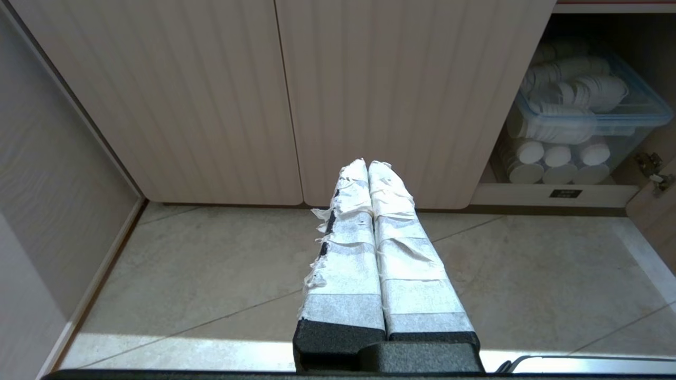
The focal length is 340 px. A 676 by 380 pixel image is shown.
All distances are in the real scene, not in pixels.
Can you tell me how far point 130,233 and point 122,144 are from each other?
0.266 meters

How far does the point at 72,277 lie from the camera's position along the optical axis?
73.8 centimetres

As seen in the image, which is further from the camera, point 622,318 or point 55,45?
point 622,318

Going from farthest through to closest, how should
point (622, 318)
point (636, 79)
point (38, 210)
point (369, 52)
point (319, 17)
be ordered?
1. point (636, 79)
2. point (622, 318)
3. point (38, 210)
4. point (369, 52)
5. point (319, 17)

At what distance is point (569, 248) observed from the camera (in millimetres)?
868

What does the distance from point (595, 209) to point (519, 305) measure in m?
0.394

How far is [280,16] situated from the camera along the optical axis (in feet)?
1.749

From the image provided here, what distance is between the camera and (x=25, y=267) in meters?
0.636

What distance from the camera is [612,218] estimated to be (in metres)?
0.926

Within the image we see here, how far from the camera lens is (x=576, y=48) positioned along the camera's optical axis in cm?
92.9

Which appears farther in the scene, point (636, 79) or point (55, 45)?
point (636, 79)

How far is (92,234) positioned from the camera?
0.789 m

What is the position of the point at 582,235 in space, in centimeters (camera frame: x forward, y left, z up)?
(89.3, -63.6, -10.7)

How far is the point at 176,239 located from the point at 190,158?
246 mm

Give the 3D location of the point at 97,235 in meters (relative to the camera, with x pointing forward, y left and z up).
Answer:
(0.803, 0.574, -0.097)

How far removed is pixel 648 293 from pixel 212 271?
1025mm

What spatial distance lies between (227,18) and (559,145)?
29.89 inches

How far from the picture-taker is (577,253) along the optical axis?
858mm

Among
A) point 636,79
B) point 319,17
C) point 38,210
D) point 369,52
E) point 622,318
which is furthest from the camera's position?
point 636,79

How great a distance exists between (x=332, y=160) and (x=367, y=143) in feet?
0.300

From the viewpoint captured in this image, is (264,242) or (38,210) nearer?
(38,210)

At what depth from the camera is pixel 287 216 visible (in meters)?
0.945

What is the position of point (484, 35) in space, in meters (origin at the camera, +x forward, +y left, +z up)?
(0.547, -0.231, 0.256)
